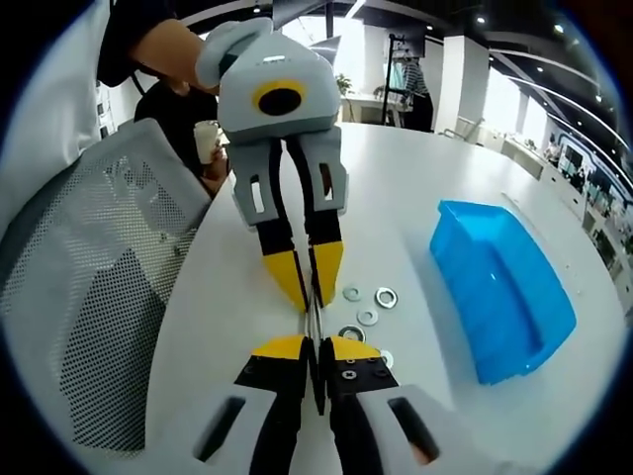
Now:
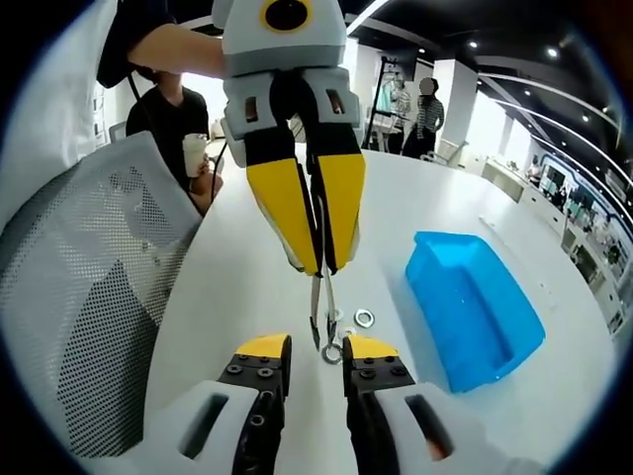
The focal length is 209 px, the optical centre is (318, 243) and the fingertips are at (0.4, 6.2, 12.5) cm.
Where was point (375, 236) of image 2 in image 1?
[396, 210]
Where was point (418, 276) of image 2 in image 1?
[444, 250]
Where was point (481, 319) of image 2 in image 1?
[511, 302]
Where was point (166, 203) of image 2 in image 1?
[174, 187]
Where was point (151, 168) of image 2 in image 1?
[156, 154]
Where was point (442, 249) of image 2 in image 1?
[468, 221]
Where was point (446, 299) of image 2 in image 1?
[476, 274]
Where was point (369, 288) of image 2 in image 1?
[390, 264]
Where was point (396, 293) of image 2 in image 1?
[420, 268]
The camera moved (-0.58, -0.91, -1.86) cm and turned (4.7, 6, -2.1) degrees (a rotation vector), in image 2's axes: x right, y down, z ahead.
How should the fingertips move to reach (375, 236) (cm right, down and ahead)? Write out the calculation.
Match in image 1: (396, 210)
Lens distortion: small
With the camera's turn undone = (396, 210) rotated by (-4.7, -6, 2.1) degrees = (372, 231)
Disparity in y = 231 - 236 = -5 px, too small to triangulate
Depth by eye ~ 28.3 cm
Right of the camera ~ 8.0 cm
Down from the camera ~ -1.0 cm
Offset = (right, down, depth) - fingertips = (8.0, -1.0, 28.3) - (0.4, 6.2, 12.5) = (7.6, -7.2, 15.8) cm
Between the fingers? no
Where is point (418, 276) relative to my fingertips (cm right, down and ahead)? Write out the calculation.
Match in image 1: (444, 250)
Lens distortion: too large to triangulate
Depth by eye ~ 19.8 cm
Right of the camera ~ 10.5 cm
Down from the camera ~ 3.5 cm
Offset = (right, down, depth) - fingertips = (10.5, 3.5, 19.8) - (0.4, 6.2, 12.5) = (10.1, -2.7, 7.3) cm
Between the fingers? no
